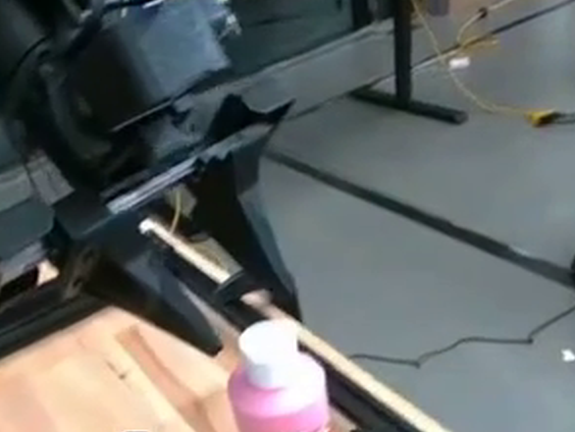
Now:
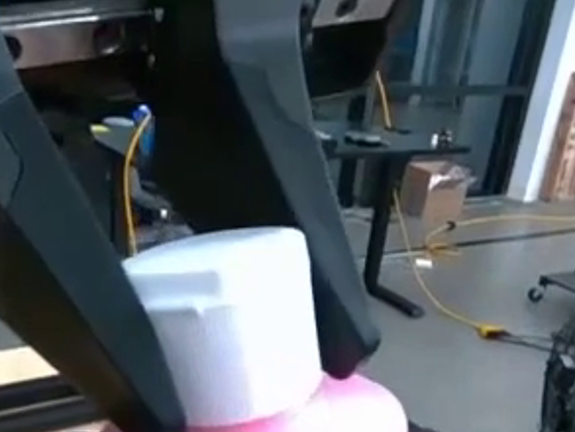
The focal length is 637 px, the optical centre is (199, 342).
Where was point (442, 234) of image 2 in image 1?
[475, 25]
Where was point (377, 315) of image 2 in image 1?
[415, 131]
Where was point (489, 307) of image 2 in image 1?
[538, 90]
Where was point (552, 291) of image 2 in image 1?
out of view
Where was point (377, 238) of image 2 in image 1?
[403, 51]
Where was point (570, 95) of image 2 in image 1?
out of view
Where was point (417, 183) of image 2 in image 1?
out of view
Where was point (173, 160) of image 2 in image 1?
moved
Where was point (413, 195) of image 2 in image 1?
out of view
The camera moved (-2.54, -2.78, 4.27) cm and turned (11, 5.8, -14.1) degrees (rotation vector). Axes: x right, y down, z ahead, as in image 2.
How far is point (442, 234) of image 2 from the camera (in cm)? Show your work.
Same point in image 1: (475, 25)
Lens distortion: small
Corrected for the turn = (475, 25) rotated by (-11, -5.8, 14.1) degrees = (435, 234)
Disparity in x = 435 − 442 = -7 px, too small to triangulate
Depth by eye ≈ 408.8 cm
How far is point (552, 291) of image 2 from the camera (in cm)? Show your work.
Same point in image 1: out of view, so can't triangulate
Depth by eye ≈ 330.1 cm
